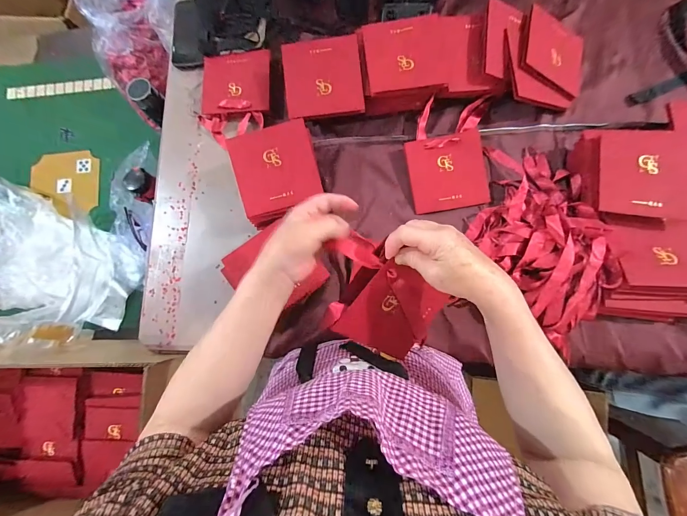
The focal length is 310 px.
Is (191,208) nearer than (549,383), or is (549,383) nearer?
(549,383)

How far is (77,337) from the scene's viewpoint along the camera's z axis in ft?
2.325

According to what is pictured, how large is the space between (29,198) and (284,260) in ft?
3.260

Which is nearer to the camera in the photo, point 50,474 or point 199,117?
point 199,117

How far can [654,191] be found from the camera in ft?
1.595

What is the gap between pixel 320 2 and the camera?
0.659 m

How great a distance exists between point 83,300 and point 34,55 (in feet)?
3.108

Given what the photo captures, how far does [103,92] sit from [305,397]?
4.183 feet

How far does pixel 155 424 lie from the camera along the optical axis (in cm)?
32.9

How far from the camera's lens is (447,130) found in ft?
1.990

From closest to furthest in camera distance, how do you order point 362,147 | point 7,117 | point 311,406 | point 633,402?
point 311,406 → point 362,147 → point 633,402 → point 7,117

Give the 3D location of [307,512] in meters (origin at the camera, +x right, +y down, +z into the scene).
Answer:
(-0.022, 0.157, 0.190)

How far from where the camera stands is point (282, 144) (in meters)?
0.533

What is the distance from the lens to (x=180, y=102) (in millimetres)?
649

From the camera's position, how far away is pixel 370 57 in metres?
0.565

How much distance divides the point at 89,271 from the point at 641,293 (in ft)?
3.828

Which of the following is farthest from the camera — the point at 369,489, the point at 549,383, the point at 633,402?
the point at 633,402

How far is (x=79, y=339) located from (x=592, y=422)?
0.952 m

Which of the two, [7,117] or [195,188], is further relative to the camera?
[7,117]

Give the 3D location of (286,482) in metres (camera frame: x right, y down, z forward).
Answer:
(-0.039, 0.154, 0.211)

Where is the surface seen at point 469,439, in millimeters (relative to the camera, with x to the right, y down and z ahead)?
(104, 148, 252)

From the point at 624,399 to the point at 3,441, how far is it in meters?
1.689

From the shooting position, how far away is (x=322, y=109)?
1.860ft
